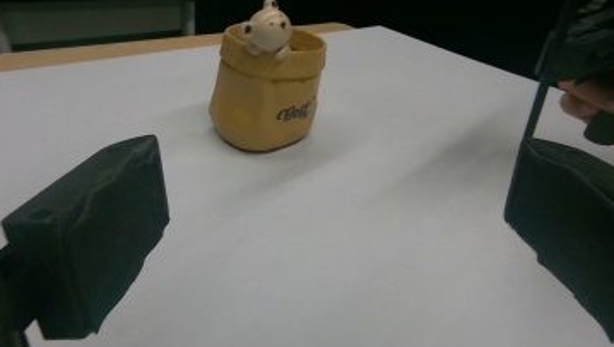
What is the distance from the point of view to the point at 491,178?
1.003 ft

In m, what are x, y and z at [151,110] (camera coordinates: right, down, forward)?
(-0.132, -0.054, 0.315)

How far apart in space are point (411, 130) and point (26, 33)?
5.409 feet

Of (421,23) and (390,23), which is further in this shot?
(390,23)

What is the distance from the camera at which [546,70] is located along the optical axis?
21.4 centimetres

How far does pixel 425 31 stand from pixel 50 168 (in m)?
1.06

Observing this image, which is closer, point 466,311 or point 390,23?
point 466,311

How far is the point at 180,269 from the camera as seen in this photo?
0.618 feet

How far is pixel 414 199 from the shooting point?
0.874 ft

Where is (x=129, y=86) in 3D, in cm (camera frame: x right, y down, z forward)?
(-16.5, -8.1, 34.3)

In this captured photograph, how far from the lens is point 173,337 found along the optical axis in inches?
6.28

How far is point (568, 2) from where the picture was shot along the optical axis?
186mm

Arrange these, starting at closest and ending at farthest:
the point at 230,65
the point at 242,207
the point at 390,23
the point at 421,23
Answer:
1. the point at 242,207
2. the point at 230,65
3. the point at 421,23
4. the point at 390,23

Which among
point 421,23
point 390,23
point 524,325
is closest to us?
point 524,325

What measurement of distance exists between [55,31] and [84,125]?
155.3cm

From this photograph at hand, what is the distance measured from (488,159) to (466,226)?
109mm

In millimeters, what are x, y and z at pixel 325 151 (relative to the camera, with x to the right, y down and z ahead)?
(15, -18, 302)

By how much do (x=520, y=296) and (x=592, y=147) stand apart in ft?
0.91

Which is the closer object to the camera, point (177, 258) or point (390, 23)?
point (177, 258)

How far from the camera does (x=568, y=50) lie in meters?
0.20

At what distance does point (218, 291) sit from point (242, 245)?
0.03 metres

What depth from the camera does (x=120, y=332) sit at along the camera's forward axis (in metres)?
0.16

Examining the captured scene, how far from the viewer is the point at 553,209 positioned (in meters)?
0.07
